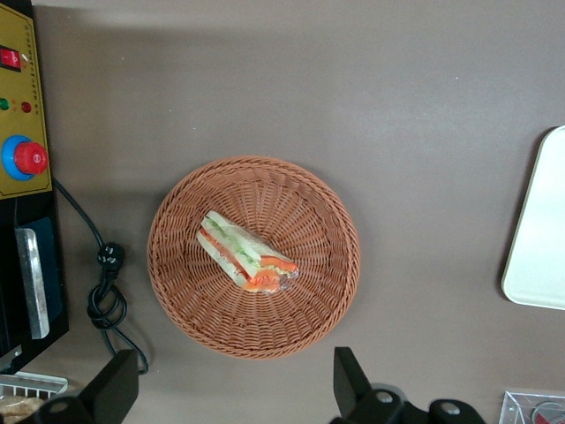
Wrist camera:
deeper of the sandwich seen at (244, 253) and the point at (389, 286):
the point at (389, 286)
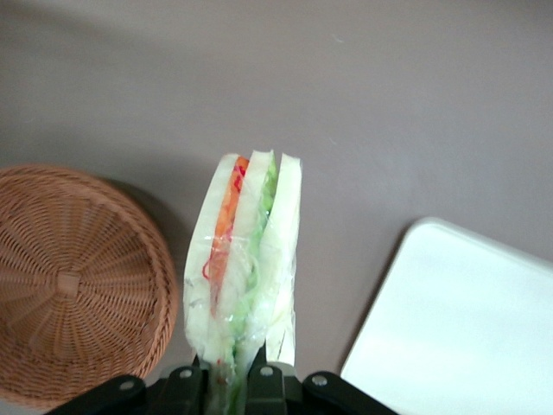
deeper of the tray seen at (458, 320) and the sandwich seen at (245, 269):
the tray
